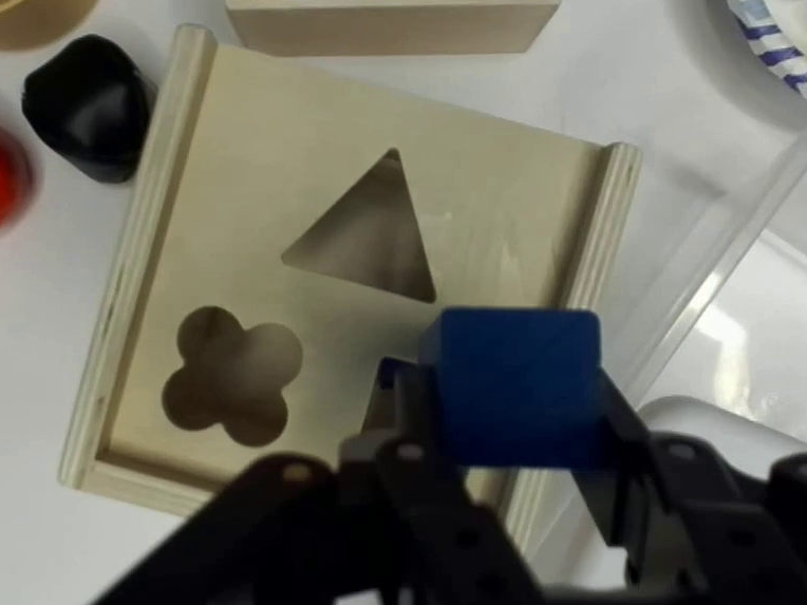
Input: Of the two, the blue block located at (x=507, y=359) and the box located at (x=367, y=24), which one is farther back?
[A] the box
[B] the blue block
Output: A
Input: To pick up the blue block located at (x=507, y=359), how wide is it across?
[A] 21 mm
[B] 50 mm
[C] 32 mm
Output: C
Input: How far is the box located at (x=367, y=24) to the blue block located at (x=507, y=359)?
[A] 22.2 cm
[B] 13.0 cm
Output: A
